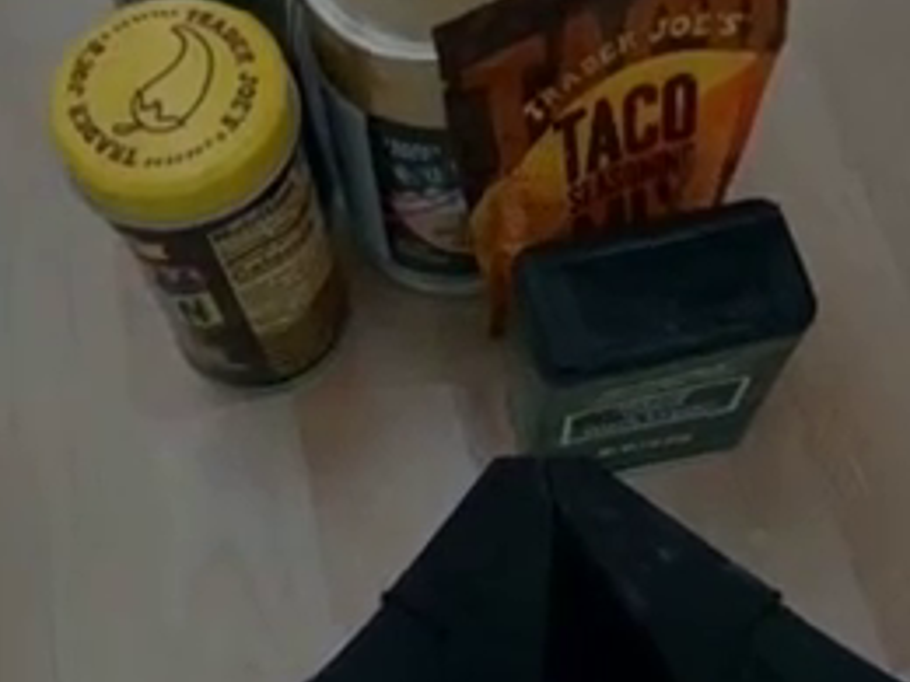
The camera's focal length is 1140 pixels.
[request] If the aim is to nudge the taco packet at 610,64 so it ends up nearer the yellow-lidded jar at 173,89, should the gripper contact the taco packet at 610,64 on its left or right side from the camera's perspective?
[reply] right
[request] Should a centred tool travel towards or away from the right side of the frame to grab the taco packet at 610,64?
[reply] towards
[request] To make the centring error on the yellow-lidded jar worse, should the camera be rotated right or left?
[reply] right
